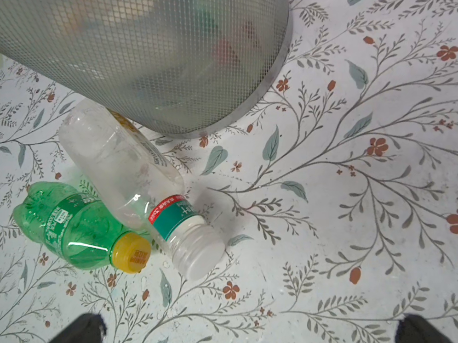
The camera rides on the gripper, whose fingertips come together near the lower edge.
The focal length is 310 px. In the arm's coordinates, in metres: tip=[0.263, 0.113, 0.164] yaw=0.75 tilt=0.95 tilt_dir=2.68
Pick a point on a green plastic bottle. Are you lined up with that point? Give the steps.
Green plastic bottle: pixel (66, 220)
Going straight down, the gripper lands at: (343, 309)
Offset right in the image ≈ -0.223 m
Offset up in the image ≈ 0.069 m
Image right, in the arm's axes = (cos(yaw), sin(yaw)) = (cos(0.75), sin(0.75)) = (0.732, 0.682)
Image up, in the arm's axes = (-sin(yaw), cos(yaw)) = (-0.682, 0.732)
Move = offset right × image right + offset up × image up = -0.223 × (0.732, 0.682) + 0.069 × (-0.682, 0.732) = (-0.210, -0.102) m
Target = tip + move = (0.263, 0.113) + (-0.210, -0.102) = (0.053, 0.011) m
Length of the move = √((-0.210)² + (-0.102)²) = 0.233 m
Lined up (within 0.02 m)? 0.233 ≥ 0.02, so no
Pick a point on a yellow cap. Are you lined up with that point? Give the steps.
Yellow cap: pixel (131, 253)
Going straight down, the gripper lands at: (343, 309)
Offset right in the image ≈ -0.164 m
Offset up in the image ≈ 0.041 m
Image right, in the arm's axes = (cos(yaw), sin(yaw)) = (cos(0.75), sin(0.75)) = (0.732, 0.682)
Image up, in the arm's axes = (-sin(yaw), cos(yaw)) = (-0.682, 0.732)
Move = offset right × image right + offset up × image up = -0.164 × (0.732, 0.682) + 0.041 × (-0.682, 0.732) = (-0.148, -0.082) m
Target = tip + move = (0.263, 0.113) + (-0.148, -0.082) = (0.115, 0.031) m
Length of the move = √((-0.148)² + (-0.082)²) = 0.169 m
Lined up (within 0.02 m)? 0.169 ≥ 0.02, so no
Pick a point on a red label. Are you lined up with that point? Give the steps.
Red label: pixel (174, 199)
Going straight down, the gripper lands at: (343, 309)
Offset right in the image ≈ -0.122 m
Offset up in the image ≈ 0.080 m
Image right, in the arm's axes = (cos(yaw), sin(yaw)) = (cos(0.75), sin(0.75)) = (0.732, 0.682)
Image up, in the arm's axes = (-sin(yaw), cos(yaw)) = (-0.682, 0.732)
Move = offset right × image right + offset up × image up = -0.122 × (0.732, 0.682) + 0.080 × (-0.682, 0.732) = (-0.144, -0.025) m
Target = tip + move = (0.263, 0.113) + (-0.144, -0.025) = (0.119, 0.088) m
Length of the move = √((-0.144)² + (-0.025)²) = 0.146 m
Lined up (within 0.02 m)? 0.146 ≥ 0.02, so no
